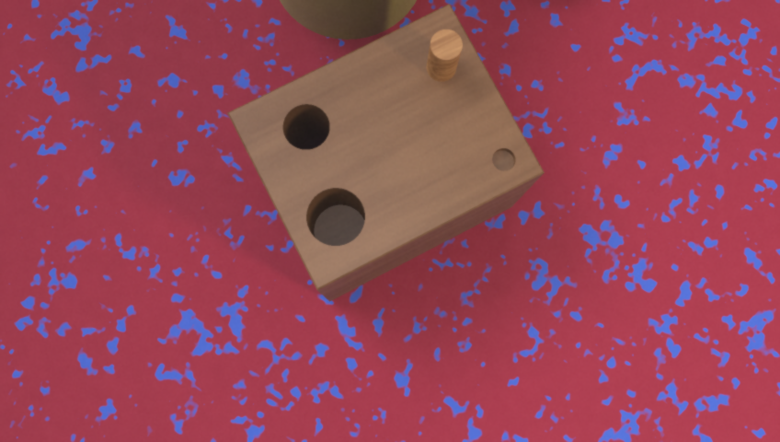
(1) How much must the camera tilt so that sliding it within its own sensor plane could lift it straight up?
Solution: 81°.
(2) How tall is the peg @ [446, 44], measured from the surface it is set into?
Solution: 2.0 cm.
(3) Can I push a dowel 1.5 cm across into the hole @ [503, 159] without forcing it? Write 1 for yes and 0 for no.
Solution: 0
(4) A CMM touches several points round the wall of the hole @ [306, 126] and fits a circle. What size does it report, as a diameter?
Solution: 1.6 cm.
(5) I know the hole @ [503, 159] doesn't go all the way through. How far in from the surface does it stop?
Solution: 0.3 cm.
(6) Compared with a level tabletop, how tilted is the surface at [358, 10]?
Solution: 87°.
